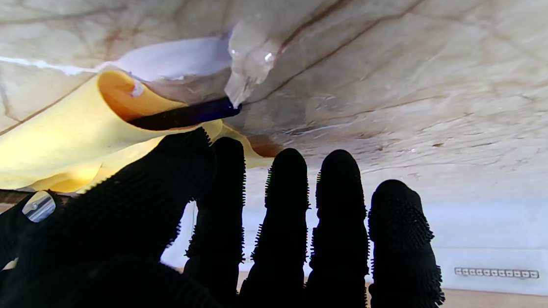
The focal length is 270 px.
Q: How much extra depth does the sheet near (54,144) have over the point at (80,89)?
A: Estimated 2.0 cm.
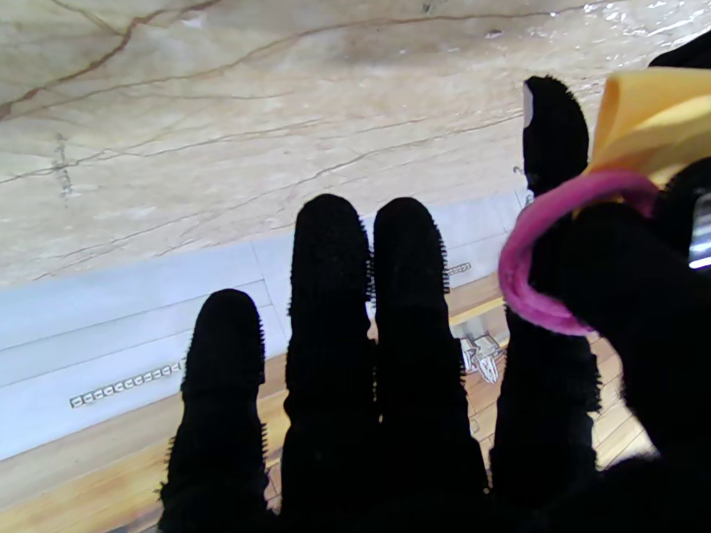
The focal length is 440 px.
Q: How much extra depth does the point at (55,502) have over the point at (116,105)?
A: Estimated 17.4 cm.
